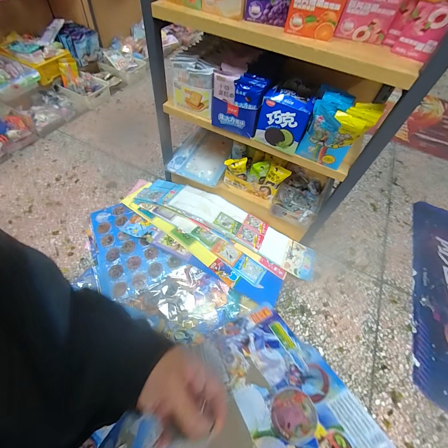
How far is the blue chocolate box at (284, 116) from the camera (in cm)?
62.8
